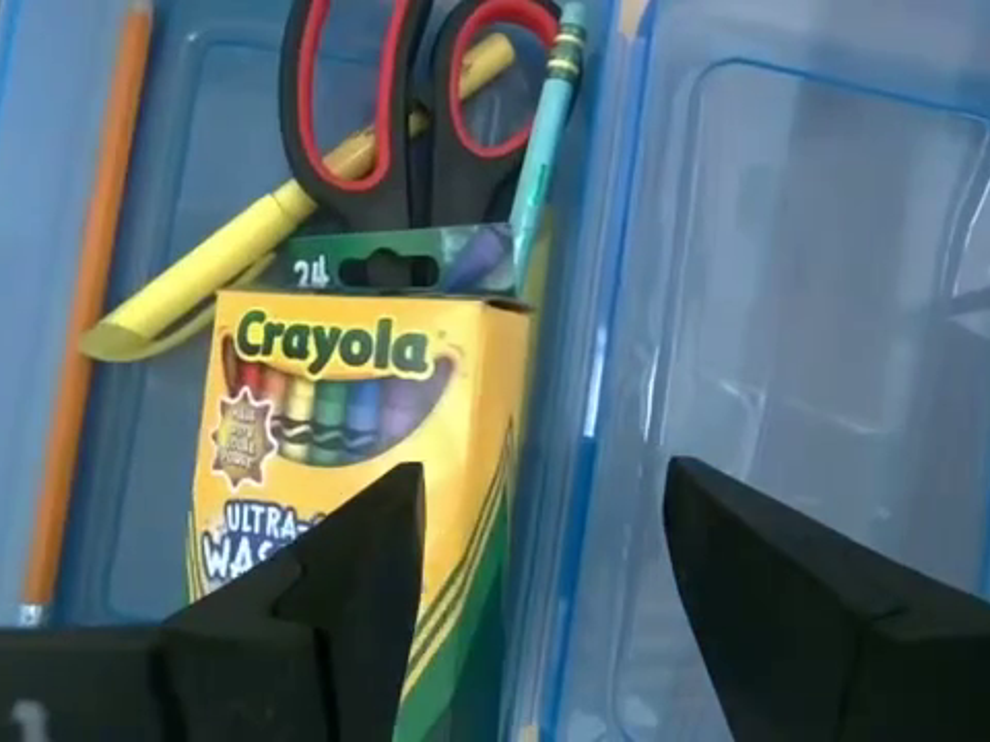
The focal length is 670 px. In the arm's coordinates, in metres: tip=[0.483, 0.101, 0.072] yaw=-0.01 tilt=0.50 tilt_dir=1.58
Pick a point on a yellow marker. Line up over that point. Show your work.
Yellow marker: pixel (209, 271)
Spot straight below the gripper: (522, 480)
Gap right in the picture ≈ -0.075 m
Gap up in the picture ≈ 0.049 m
Picture right, in the arm's axes = (cos(yaw), sin(yaw)) = (cos(-0.01), sin(-0.01)) = (1.000, -0.010)
Picture up, in the arm's axes = (-sin(yaw), cos(yaw)) = (0.010, 1.000)
Move = gap right · picture right + gap up · picture up = -0.075 · (1.000, -0.010) + 0.049 · (0.010, 1.000) = (-0.075, 0.050) m
Target = tip + move = (0.483, 0.101) + (-0.075, 0.050) = (0.408, 0.151) m
Length of the move = √((-0.075)² + 0.050²) = 0.090 m
Lined up already (within 0.02 m)? 0.090 ≥ 0.02, so no
